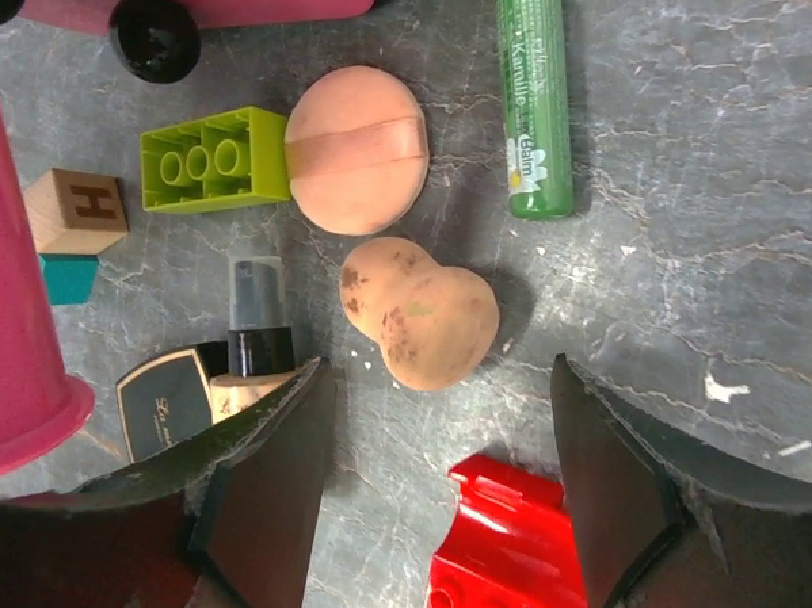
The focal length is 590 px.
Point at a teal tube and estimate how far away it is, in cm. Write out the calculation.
Pixel: (533, 61)
Edges: (504, 100), (567, 97)
Apparent size = √((567 - 504)² + (100 - 97)²) = 63 px
Physical size ≈ 1.8 cm
Depth = focal length × physical size / apparent size = 590 × 1.8 / 63 = 16.9 cm
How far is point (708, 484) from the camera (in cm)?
7.3
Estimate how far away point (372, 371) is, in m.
0.21
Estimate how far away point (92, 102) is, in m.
0.29
